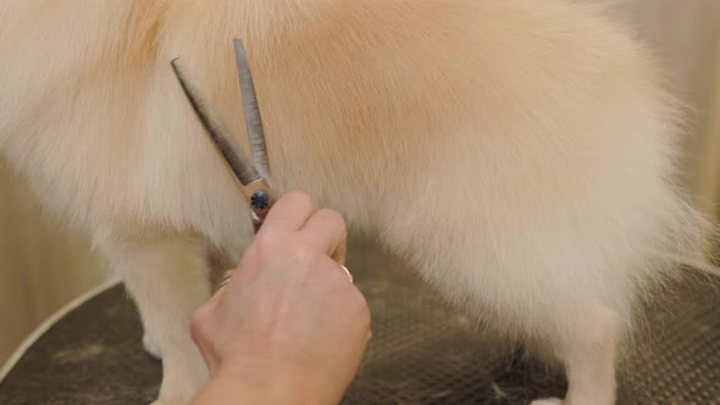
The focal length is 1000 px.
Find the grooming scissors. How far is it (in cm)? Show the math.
Pixel: (227, 139)
Edges: (178, 59), (266, 215)
Size in the image = √((266 - 178)² + (215 - 59)²) = 179 px
Physical size ≈ 8.2 cm
Depth = focal length · physical size / size in the image = 1000 · 8.2 / 179 = 45.8 cm
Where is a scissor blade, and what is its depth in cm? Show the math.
Pixel: (252, 112)
Edges: (236, 38), (267, 183)
Size in the image = √((267 - 236)² + (183 - 38)²) = 148 px
Physical size ≈ 6.9 cm
Depth = focal length · physical size / size in the image = 1000 · 6.9 / 148 = 46.6 cm
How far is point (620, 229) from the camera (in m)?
0.498
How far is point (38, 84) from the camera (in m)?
0.505
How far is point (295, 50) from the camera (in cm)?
48.5
